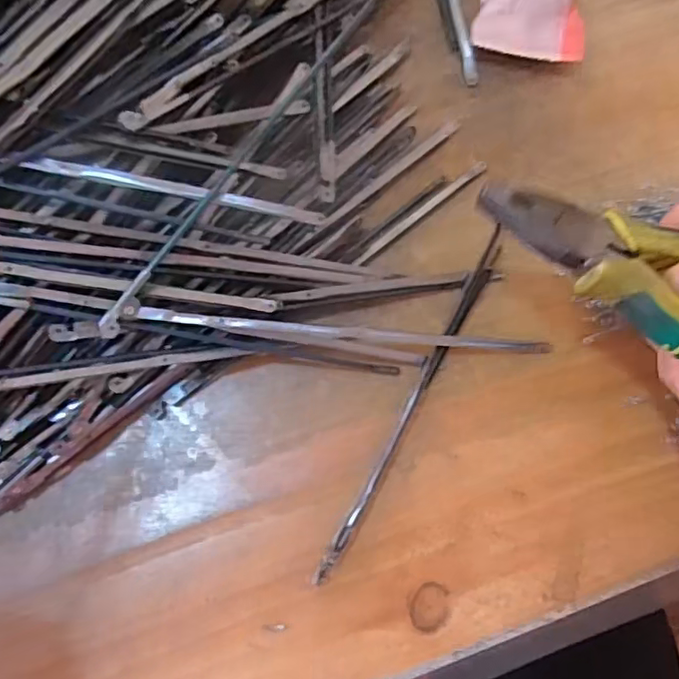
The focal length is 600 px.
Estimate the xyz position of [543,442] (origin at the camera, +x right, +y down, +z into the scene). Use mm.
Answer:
(95, 48, 263)

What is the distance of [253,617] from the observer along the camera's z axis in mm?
243

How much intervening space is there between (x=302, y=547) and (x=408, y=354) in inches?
3.77

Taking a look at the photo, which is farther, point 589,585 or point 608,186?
point 608,186

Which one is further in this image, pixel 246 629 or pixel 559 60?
pixel 559 60

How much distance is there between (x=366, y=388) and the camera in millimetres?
273

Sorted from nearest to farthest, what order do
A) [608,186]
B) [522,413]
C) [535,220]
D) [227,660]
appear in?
[535,220], [227,660], [522,413], [608,186]

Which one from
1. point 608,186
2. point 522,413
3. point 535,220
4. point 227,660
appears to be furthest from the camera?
point 608,186

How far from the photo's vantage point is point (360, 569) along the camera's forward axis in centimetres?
24.9

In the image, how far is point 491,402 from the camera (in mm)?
267

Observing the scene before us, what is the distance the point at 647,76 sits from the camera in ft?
1.02

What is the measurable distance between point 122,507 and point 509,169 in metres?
0.23

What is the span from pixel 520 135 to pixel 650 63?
83 millimetres

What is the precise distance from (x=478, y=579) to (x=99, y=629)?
0.16 metres

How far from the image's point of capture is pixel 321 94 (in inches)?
10.75

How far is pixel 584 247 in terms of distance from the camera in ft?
0.69

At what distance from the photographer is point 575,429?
10.43 inches

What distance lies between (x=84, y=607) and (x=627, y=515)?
9.31 inches

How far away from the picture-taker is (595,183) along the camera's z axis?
0.29 meters

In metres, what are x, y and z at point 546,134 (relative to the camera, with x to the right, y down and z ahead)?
(0.104, -0.099, 0.302)

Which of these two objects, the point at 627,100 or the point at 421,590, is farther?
the point at 627,100

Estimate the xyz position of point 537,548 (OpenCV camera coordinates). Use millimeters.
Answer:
(89, 94, 250)

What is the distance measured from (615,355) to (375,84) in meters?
0.17
